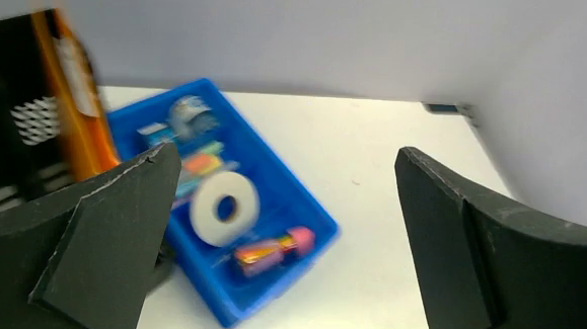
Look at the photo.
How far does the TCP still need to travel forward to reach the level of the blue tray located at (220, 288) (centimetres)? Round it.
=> 5 cm along the approach axis.
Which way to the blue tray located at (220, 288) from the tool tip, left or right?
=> Should be left.
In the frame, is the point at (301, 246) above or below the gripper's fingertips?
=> The point at (301, 246) appears below the gripper's fingertips in the frame.
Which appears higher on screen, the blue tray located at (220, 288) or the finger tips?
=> In the picture, the finger tips appear higher than the blue tray located at (220, 288).
